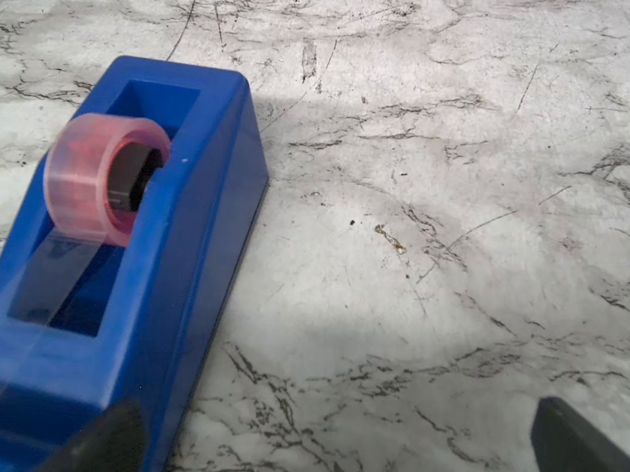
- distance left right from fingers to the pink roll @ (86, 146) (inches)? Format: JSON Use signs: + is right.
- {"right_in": -3.2}
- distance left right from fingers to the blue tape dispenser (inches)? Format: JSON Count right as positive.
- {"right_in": -2.2}
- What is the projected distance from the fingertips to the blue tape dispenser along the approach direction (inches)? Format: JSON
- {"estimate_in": 2.5}
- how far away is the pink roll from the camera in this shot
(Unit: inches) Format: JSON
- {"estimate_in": 5.0}
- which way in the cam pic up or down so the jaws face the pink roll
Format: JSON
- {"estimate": "up"}
